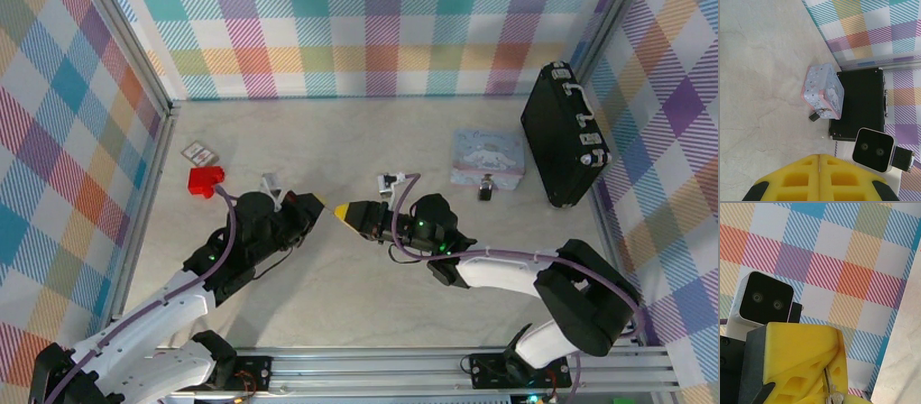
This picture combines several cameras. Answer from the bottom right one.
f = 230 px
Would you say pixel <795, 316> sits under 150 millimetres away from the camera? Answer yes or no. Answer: no
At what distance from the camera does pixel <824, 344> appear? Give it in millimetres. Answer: approx. 109 millimetres
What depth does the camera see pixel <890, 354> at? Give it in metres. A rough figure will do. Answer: approx. 0.55 metres
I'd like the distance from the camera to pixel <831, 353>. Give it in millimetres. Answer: approx. 108 millimetres
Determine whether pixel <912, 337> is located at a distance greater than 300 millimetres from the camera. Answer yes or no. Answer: yes
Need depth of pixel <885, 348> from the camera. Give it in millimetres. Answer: approx. 666 millimetres
